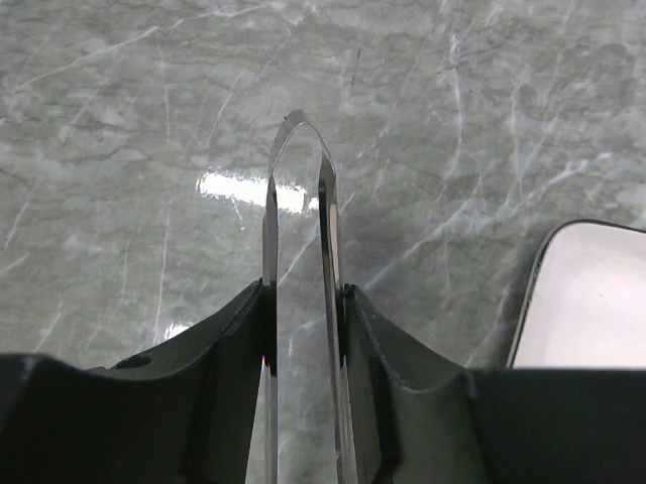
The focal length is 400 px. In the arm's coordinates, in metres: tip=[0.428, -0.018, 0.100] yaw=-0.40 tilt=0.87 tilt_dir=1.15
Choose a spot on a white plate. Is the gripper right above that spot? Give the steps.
White plate: pixel (583, 310)
Spot straight below the gripper: (308, 272)
Error right in the picture ≈ 0.161 m
Error up in the picture ≈ -0.019 m
Picture right, in the arm's axes = (cos(yaw), sin(yaw)) = (cos(-0.40), sin(-0.40)) = (0.921, -0.389)
Picture up, in the arm's axes = (-sin(yaw), cos(yaw)) = (0.389, 0.921)
Move = error right * picture right + error up * picture up = 0.161 * (0.921, -0.389) + (-0.019) * (0.389, 0.921) = (0.141, -0.080) m
Target = tip + move = (0.428, -0.018) + (0.141, -0.080) = (0.569, -0.098) m
Length of the move = sqrt(0.141^2 + (-0.080)^2) = 0.162 m
Lined up (within 0.02 m)? 0.162 >= 0.02, so no
